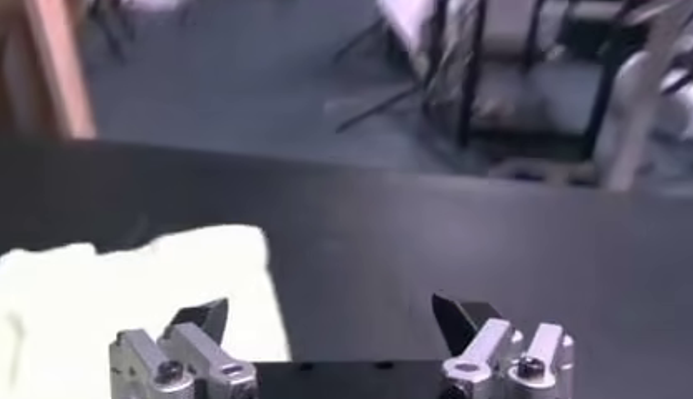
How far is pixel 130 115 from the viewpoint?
97.19 inches

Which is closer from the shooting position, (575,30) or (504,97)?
(504,97)

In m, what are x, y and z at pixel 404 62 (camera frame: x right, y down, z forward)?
(0.336, -0.805, 3.218)

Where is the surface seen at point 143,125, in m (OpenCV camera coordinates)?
(-0.911, -0.332, 2.385)

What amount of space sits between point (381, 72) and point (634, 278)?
2824 millimetres

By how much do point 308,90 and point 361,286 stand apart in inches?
100.62

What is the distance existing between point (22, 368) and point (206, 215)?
155mm

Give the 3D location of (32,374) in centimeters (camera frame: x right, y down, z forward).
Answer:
(-14.7, 8.2, 24.8)

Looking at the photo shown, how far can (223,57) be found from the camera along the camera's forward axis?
3219 millimetres

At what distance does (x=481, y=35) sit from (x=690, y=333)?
71.52 inches

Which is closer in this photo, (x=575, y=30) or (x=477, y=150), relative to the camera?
(x=477, y=150)

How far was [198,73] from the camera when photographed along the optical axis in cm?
295.1

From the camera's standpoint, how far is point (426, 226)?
14.79 inches

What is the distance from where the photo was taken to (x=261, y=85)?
2.826 meters

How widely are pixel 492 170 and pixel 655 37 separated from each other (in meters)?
0.810

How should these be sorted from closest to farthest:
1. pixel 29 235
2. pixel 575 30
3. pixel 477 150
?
1. pixel 29 235
2. pixel 477 150
3. pixel 575 30

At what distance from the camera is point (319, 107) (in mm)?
2602

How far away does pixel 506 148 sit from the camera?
88.85 inches

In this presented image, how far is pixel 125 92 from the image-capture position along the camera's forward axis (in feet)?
8.881

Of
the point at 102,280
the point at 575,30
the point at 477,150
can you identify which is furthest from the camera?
the point at 575,30

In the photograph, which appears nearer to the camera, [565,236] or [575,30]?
[565,236]

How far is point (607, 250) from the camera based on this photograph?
0.362m

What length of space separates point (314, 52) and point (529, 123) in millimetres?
1435
